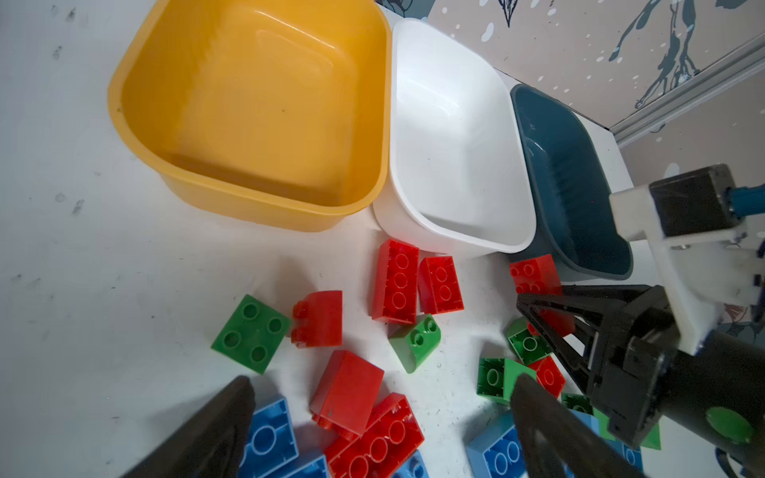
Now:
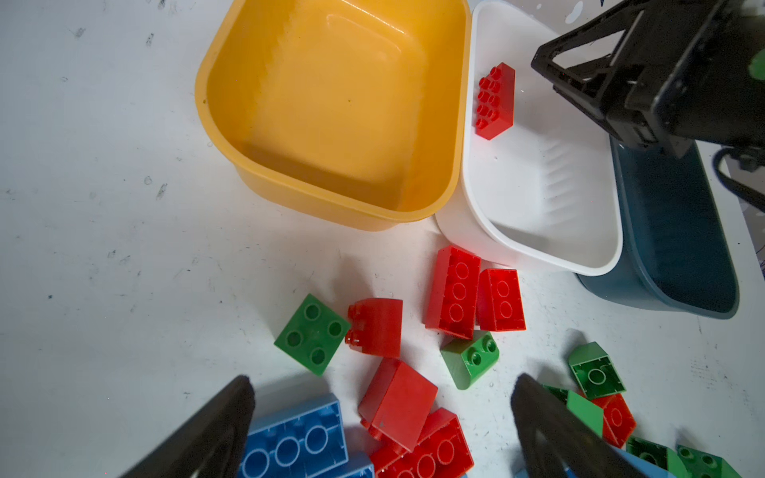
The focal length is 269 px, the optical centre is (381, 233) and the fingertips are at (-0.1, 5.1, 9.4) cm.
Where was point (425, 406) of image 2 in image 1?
[373, 391]
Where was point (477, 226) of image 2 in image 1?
[410, 219]
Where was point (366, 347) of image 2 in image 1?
[310, 341]
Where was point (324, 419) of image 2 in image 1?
[273, 420]
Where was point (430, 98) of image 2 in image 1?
[363, 106]
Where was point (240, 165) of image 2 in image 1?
[167, 173]
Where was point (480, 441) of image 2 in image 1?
[432, 419]
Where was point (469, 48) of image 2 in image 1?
[391, 60]
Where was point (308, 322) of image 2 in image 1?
[246, 321]
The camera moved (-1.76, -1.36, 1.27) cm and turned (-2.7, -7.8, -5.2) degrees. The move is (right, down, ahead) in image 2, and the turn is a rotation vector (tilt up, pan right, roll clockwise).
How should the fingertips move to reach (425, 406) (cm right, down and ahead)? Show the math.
Match in image 1: (373, 391)
Lens distortion: small
Without the rotation = (373, 391) rotated by (2.7, 7.8, 5.2) degrees = (396, 375)
Disparity in y = 375 - 406 = -31 px
Pixels from centre = 375 - 233 = 142 px
Depth = (focal length · move down - pixels from centre · move ahead) / disparity = (269 · (-1.36) - 142 · 1.27) / (-31) = (-365.84 - 180.34) / (-31) = -546.18 / (-31) = 17.6 cm
Right of the camera ≈ 2.9 cm
Down from the camera ≈ 10.6 cm
Offset = (right, down, depth) - fingertips = (2.9, 10.6, 17.6) - (-0.1, 5.1, 9.4) = (3.0, 5.5, 8.2) cm
Between the fingers? no
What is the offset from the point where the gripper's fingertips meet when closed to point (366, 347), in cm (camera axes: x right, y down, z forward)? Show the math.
Match in image 1: (310, 341)
Lens distortion: small
Without the rotation = (310, 341) rotated by (2.7, 7.8, 5.2) degrees = (340, 319)
Disparity in y = 319 - 347 = -28 px
Pixels from centre = 319 - 233 = 86 px
Depth = (focal length · move down - pixels from centre · move ahead) / disparity = (269 · (-1.36) - 86 · 1.27) / (-28) = (-365.84 - 109.22) / (-28) = -475.06 / (-28) = 17.0 cm
Right of the camera ≈ -0.9 cm
Down from the camera ≈ 6.8 cm
Offset = (right, down, depth) - fingertips = (-0.9, 6.8, 17.0) - (-0.1, 5.1, 9.4) = (-0.8, 1.7, 7.6) cm
Between the fingers? no
